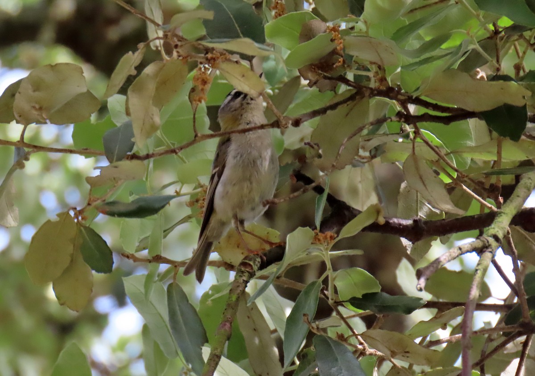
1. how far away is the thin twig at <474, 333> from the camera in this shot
Estimated at 30 cm.
